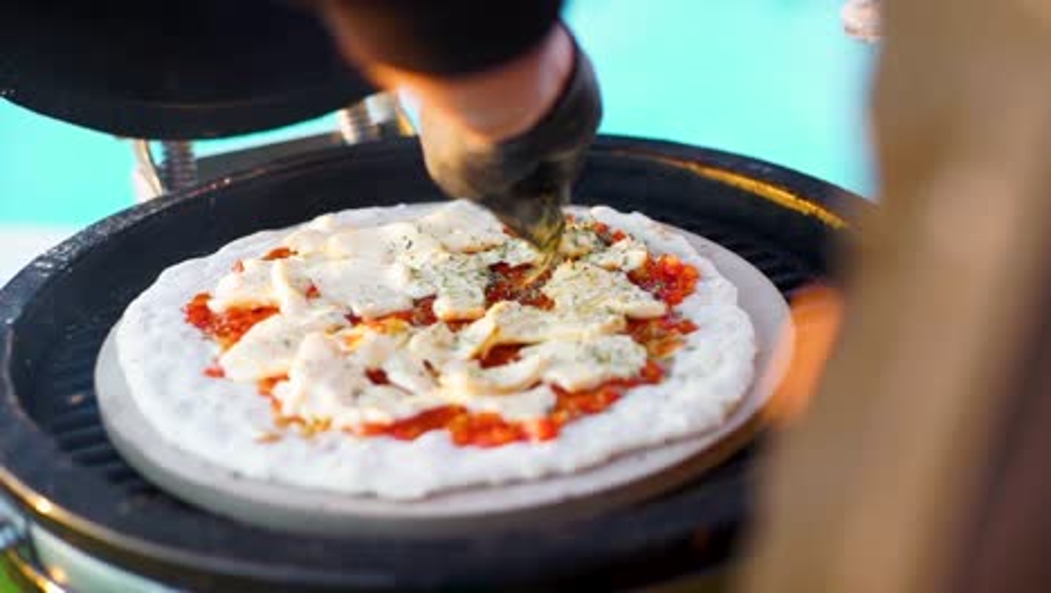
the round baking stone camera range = 34.1 inches
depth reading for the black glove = 33.3 inches
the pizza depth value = 38.5 inches
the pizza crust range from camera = 34.8 inches
